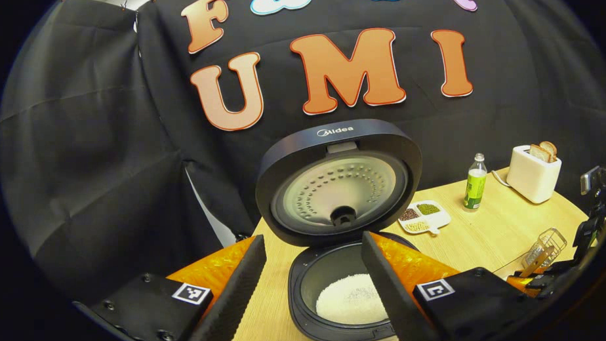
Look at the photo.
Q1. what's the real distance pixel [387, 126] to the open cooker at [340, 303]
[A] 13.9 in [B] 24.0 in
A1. [A] 13.9 in

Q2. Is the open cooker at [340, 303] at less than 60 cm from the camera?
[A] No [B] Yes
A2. [B] Yes

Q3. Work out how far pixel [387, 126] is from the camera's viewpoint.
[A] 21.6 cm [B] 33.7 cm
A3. [A] 21.6 cm

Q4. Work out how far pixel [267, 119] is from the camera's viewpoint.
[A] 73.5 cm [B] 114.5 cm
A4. [A] 73.5 cm

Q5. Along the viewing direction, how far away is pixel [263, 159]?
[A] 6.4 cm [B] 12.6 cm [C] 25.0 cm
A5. [C] 25.0 cm

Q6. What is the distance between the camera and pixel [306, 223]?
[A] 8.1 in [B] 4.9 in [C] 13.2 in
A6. [C] 13.2 in

